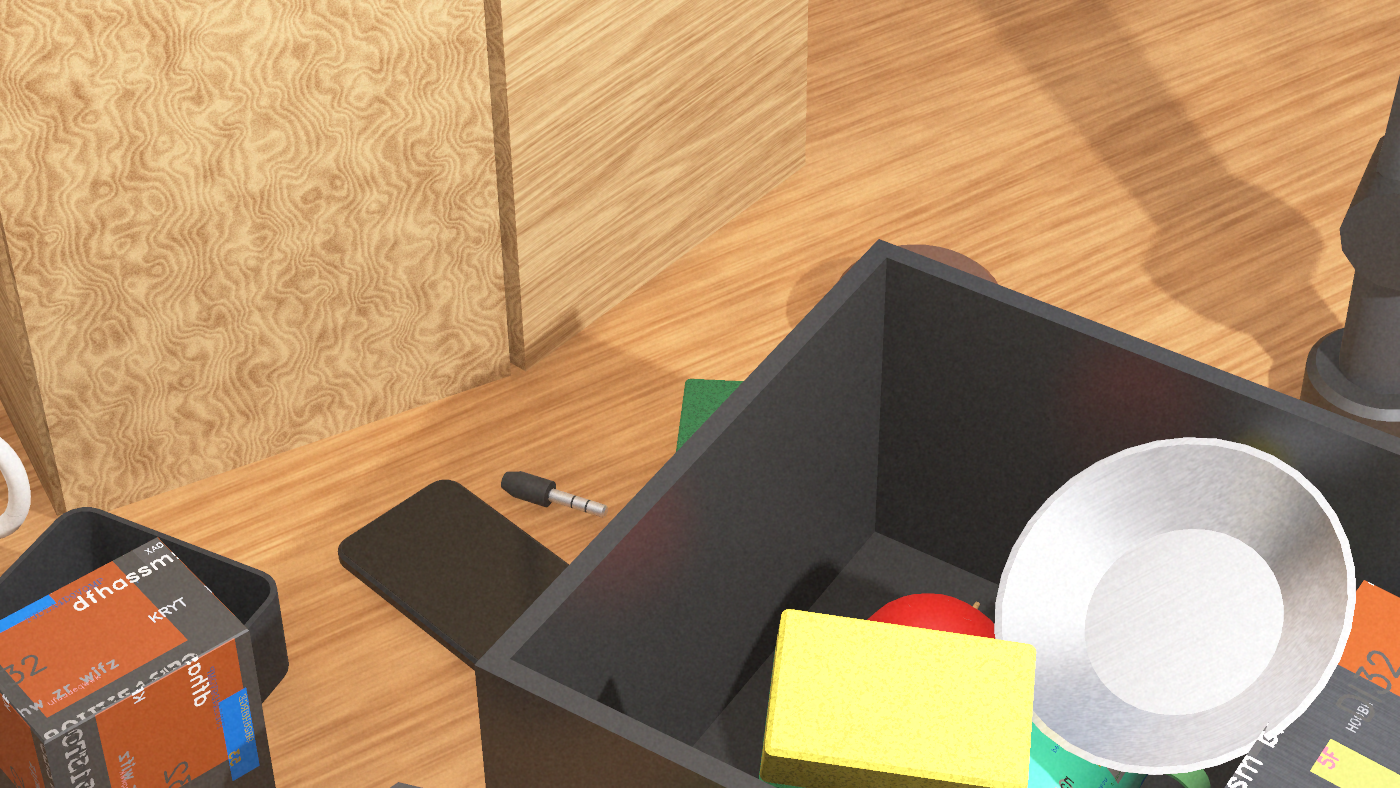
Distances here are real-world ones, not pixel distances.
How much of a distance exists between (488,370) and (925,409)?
0.26 m

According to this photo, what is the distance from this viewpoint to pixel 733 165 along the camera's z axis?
149.8cm

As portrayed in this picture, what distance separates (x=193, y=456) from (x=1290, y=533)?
1.790 feet

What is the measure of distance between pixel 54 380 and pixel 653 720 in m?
0.33

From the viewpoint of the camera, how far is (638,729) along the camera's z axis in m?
1.03

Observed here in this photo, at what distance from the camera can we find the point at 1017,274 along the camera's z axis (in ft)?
4.88

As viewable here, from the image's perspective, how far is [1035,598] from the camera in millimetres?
1122

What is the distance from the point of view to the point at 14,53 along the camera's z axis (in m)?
1.18

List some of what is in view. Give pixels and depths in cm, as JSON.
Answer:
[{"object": "plate", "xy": [1178, 604], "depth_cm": 110.9}, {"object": "sponge", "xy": [895, 707], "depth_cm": 105.3}]

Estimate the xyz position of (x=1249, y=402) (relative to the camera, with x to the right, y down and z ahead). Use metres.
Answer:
(0.226, 0.003, 1.161)

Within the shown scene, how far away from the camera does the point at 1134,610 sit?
1115 millimetres

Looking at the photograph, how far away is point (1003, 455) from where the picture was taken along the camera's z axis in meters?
1.26

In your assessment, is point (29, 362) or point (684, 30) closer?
point (29, 362)

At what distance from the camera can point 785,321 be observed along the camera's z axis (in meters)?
1.46

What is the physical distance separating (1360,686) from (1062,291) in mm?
440

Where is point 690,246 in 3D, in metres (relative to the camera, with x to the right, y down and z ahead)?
(-0.005, -0.078, 1.500)

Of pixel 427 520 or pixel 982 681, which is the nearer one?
pixel 982 681

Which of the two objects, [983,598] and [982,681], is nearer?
[982,681]
